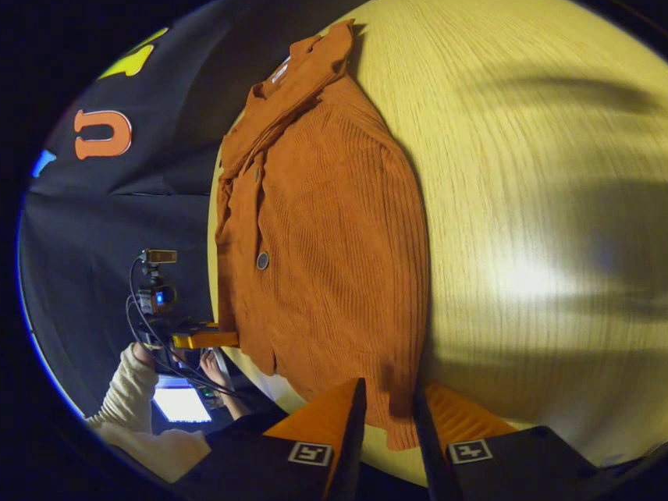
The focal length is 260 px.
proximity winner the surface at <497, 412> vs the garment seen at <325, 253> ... the surface at <497, 412>
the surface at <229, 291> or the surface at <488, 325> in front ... the surface at <488, 325>
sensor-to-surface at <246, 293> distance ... 344 millimetres
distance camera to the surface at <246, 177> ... 363 millimetres
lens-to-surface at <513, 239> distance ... 93 millimetres
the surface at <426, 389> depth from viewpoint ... 111 millimetres
